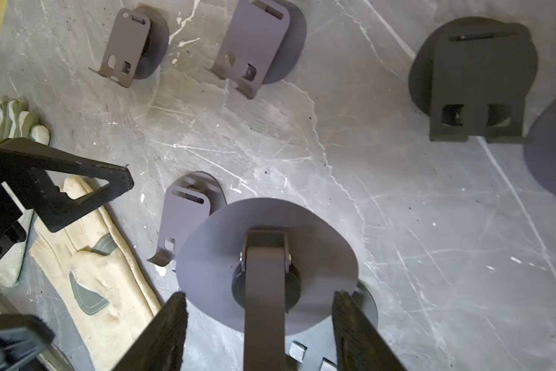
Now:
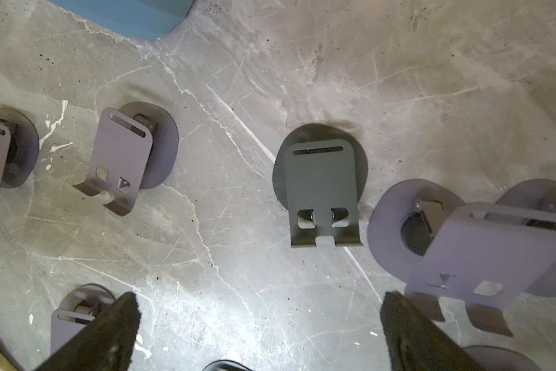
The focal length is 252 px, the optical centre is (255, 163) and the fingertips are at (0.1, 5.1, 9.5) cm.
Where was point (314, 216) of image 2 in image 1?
[463, 113]
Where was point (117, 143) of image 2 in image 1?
[250, 29]
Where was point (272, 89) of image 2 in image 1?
out of view
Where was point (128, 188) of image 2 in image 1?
[254, 76]
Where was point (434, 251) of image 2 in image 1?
out of view
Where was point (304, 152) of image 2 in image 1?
[463, 38]
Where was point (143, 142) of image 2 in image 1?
[278, 25]
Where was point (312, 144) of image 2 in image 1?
[475, 28]
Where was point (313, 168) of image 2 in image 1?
[473, 57]
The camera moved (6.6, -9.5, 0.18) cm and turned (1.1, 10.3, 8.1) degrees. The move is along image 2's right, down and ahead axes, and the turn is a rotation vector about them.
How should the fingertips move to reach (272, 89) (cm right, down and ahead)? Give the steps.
In image 1: out of view, so can't triangulate
Estimated depth ≈ 24.0 cm
Right of the camera ≈ 1.7 cm
Down from the camera ≈ -6.6 cm
From the fingertips = (right, down, depth) - fingertips = (1.7, -6.6, 24.0) - (0.1, 5.1, 9.5) = (1.6, -11.7, 14.5) cm
Is that point where the fingertips would close? no
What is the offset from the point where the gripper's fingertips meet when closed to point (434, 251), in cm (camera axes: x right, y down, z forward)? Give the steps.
In image 1: out of view, so can't triangulate
Estimated depth ≈ 14.9 cm
Right of the camera ≈ 10.6 cm
Down from the camera ≈ 4.8 cm
From the fingertips = (right, down, depth) - fingertips = (10.6, 4.8, 14.9) - (0.1, 5.1, 9.5) = (10.5, -0.3, 5.4) cm
Is that point where the fingertips would close? no
